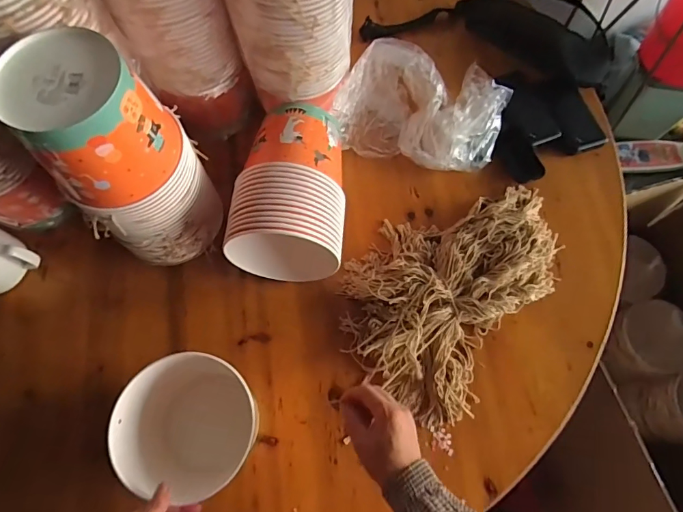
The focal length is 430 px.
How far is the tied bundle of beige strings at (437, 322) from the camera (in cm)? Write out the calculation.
Opposite edges: (534, 190), (428, 428)
True span ≈ 40.8 cm
Span in the image = √((534 - 428)² + (428 - 190)²) = 261 px
Distance from the camera = focal length × true span / span in the image = 430 × 40.8 / 261 = 67.2 cm
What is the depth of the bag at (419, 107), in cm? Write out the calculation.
Opposite edges: (342, 83), (499, 134)
True span ≈ 28.4 cm
Span in the image = √((499 - 342)² + (134 - 83)²) = 165 px
Distance from the camera = focal length × true span / span in the image = 430 × 28.4 / 165 = 74.0 cm
